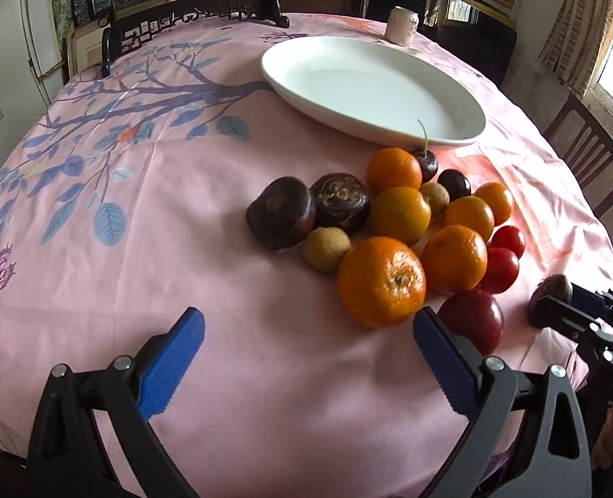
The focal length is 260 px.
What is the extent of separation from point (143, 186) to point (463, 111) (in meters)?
0.333

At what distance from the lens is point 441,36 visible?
1.523m

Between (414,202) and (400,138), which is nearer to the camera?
(414,202)

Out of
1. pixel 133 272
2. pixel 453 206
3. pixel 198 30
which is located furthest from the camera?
pixel 198 30

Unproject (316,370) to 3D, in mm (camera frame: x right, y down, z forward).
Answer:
(5, 59, 116)

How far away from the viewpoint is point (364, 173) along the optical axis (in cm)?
18.5

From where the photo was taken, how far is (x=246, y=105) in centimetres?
21.8

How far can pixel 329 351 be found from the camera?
12.1 cm

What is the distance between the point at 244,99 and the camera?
223mm

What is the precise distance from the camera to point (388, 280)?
11.0 centimetres

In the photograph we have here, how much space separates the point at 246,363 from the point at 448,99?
34.7 cm

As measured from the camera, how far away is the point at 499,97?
324 mm

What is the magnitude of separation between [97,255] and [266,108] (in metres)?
0.189

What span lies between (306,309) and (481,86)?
50.9 centimetres

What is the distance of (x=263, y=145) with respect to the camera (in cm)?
19.1

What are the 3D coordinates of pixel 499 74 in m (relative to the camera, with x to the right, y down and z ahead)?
(1.165, -1.023, 0.972)

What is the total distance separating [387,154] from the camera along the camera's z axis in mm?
154

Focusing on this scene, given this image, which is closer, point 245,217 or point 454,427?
point 454,427

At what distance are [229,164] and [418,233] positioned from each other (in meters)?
0.137

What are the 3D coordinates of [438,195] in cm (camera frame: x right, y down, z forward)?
(9.0, -3.6, 15.9)

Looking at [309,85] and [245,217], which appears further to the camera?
[309,85]

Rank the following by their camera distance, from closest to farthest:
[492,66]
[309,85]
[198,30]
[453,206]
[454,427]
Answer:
[454,427]
[453,206]
[309,85]
[198,30]
[492,66]

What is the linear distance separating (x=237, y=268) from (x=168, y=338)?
6.2cm
